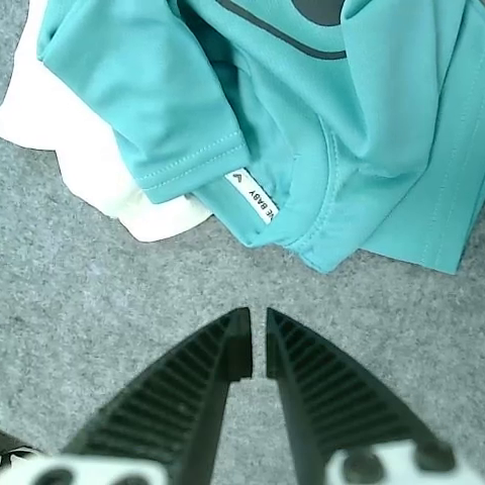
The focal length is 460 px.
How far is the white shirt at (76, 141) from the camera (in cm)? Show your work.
True size ≈ 13.2 cm
Edges: (14, 60), (154, 241)
Size in the image = √((154 − 14)² + (241 − 60)²) = 229 px
Distance from the camera = focal length × true size / size in the image = 460 × 13.2 / 229 = 26.5 cm
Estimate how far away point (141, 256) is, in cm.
26.8
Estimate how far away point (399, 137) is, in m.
0.209
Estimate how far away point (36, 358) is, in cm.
28.7
